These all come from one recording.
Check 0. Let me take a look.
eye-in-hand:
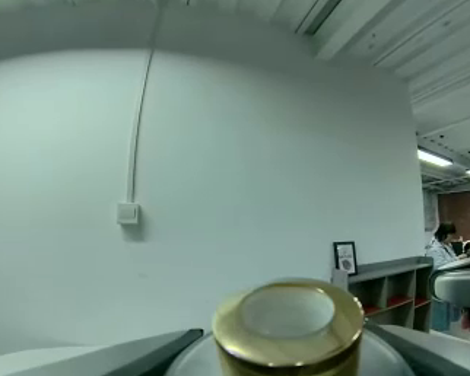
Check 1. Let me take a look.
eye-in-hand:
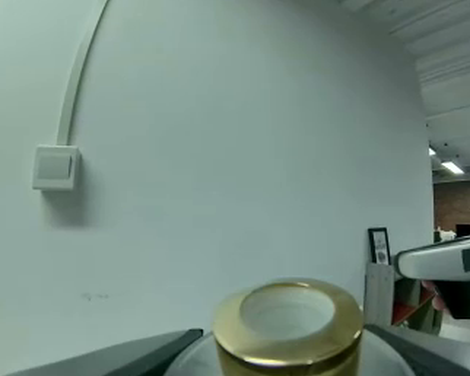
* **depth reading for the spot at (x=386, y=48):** 115.6 cm.
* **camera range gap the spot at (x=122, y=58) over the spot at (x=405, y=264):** 36.3 cm.
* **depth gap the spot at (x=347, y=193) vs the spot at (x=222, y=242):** 22.7 cm.
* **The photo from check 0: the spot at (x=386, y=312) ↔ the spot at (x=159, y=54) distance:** 199.9 cm.
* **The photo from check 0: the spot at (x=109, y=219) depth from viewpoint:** 89.9 cm.
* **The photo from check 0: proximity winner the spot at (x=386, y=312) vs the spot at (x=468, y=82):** The spot at (x=386, y=312).
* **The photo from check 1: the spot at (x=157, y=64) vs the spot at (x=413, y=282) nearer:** The spot at (x=157, y=64).
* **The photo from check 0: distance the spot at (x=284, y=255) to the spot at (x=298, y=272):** 12.6 cm.
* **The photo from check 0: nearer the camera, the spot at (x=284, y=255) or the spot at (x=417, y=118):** The spot at (x=284, y=255).
